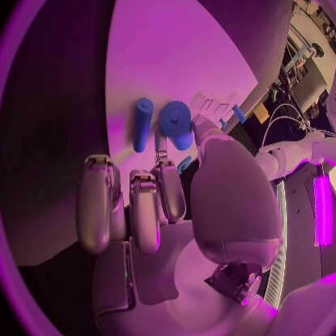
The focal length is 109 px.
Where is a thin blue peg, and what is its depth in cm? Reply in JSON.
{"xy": [143, 123], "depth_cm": 8.2}
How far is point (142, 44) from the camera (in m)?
0.049
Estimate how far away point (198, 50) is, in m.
0.077
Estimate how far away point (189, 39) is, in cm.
6.4
